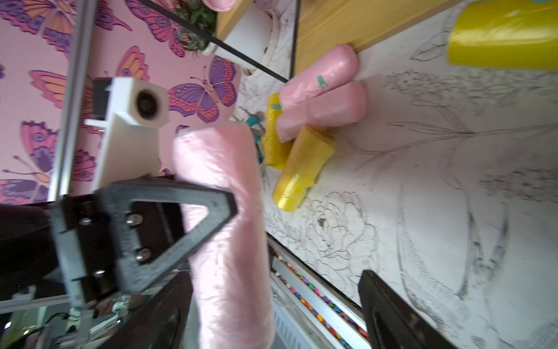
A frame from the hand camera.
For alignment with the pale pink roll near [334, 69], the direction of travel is right.
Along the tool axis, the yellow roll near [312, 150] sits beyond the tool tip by 21.1 centimeters.
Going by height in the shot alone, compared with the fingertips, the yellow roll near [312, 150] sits higher.
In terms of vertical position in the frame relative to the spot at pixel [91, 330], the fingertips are further up.
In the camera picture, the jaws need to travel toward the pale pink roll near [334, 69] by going up.
